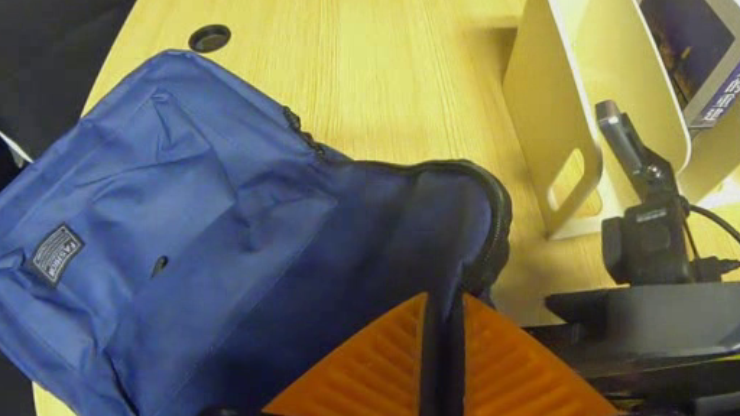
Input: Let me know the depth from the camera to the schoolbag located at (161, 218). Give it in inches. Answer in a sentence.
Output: The range from the camera to the schoolbag located at (161, 218) is 12.6 inches.
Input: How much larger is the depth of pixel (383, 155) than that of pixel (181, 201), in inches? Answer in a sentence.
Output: The distance from the camera to pixel (383, 155) exceeds that to pixel (181, 201) by 5.3 inches.
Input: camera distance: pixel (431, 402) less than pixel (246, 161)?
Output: yes
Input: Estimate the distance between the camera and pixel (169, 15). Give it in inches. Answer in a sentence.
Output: Pixel (169, 15) is at a depth of 21.7 inches.
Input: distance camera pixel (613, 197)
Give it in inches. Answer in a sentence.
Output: The estimated depth of pixel (613, 197) from the camera is 16.2 inches.
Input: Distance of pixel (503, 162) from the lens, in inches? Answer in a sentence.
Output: The camera's distance to pixel (503, 162) comes out to 17.8 inches.
